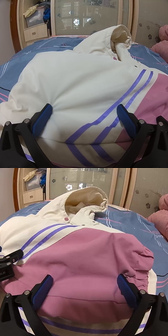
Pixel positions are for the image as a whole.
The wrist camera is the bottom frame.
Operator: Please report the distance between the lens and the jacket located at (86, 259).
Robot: 10.8 cm or so.
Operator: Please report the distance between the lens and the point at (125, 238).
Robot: 10.7 cm or so.
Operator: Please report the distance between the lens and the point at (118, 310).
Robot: 7.2 cm or so.
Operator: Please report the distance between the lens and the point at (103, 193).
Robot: 33.9 cm or so.
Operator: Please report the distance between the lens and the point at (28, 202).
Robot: 89.3 cm or so.
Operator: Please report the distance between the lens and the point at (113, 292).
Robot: 8.7 cm or so.
